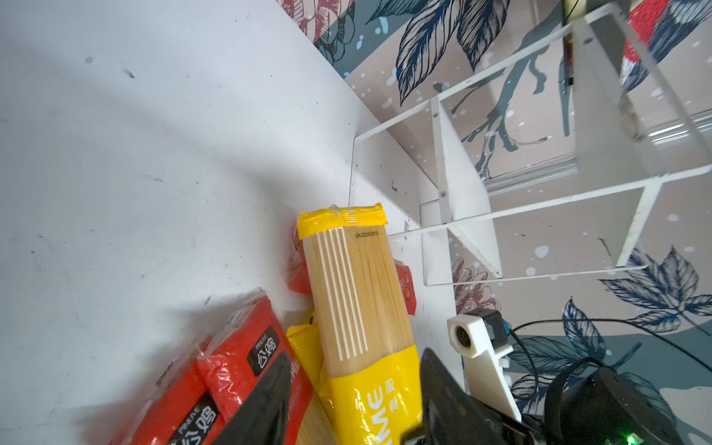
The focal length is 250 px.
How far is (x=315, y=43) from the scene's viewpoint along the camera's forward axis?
1.575 feet

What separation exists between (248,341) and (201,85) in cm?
24.1

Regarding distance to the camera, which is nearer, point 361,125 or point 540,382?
point 361,125

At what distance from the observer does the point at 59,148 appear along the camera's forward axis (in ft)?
0.559

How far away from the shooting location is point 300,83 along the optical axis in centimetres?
39.1

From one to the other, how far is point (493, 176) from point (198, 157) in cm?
83.8

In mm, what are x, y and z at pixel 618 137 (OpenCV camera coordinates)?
(259, -73, 245)

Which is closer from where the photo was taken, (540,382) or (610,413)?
(610,413)

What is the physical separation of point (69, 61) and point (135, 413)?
240 millimetres

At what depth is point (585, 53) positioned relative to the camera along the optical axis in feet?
0.902

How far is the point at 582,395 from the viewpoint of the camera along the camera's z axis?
0.740ft

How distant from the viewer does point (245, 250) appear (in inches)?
10.22

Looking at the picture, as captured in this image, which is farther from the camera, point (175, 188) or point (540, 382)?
point (540, 382)

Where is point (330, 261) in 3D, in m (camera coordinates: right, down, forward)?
(-0.019, 0.034, 0.206)

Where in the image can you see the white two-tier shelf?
(462, 184)

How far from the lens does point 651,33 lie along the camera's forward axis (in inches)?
17.81

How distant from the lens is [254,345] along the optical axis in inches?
8.08

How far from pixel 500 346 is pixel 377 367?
0.127m
